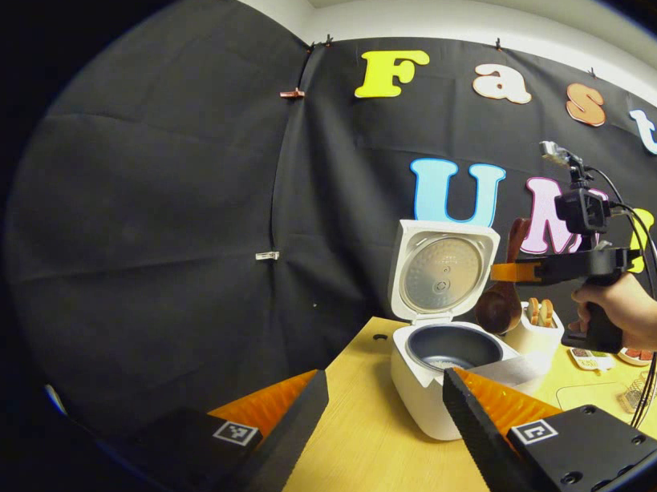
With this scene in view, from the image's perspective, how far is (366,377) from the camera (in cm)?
52.4

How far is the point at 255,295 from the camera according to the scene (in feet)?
3.005

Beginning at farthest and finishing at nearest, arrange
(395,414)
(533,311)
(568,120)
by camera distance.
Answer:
(568,120) → (533,311) → (395,414)

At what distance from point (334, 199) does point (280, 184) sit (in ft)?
0.737

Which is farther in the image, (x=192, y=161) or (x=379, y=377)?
(x=192, y=161)

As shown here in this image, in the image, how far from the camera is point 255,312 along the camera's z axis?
91.9cm

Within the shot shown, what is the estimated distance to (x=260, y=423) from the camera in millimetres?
83

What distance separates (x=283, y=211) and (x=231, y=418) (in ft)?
3.018

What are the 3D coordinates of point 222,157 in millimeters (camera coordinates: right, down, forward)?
(-347, -315, 726)

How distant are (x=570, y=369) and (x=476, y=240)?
551mm

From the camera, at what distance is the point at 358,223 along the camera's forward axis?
897 millimetres

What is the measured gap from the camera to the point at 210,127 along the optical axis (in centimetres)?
65.6

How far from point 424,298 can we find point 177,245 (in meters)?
0.663

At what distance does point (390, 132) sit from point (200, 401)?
1261 mm

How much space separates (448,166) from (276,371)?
3.820 ft

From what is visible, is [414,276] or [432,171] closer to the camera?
[414,276]

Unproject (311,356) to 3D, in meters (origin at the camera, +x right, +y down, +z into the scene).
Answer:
(-0.091, 0.533, 1.014)

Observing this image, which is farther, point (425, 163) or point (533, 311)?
point (425, 163)

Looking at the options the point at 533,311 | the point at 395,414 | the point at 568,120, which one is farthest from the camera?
the point at 568,120

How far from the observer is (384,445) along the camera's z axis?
0.301 m

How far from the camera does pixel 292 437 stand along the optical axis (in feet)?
0.266

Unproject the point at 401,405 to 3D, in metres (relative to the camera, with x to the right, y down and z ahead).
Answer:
(0.130, 0.368, 0.409)

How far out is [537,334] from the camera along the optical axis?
43.3 cm
